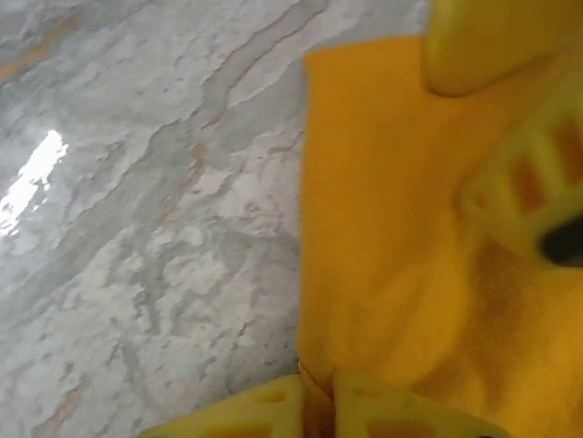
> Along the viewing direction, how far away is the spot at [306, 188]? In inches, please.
4 in.
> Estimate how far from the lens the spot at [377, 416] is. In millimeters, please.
70 mm.
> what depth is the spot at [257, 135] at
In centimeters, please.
11 cm.
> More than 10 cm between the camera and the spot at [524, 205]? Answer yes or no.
No.
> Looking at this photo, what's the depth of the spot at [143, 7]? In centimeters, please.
11 cm.
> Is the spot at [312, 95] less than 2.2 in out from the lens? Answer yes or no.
No.
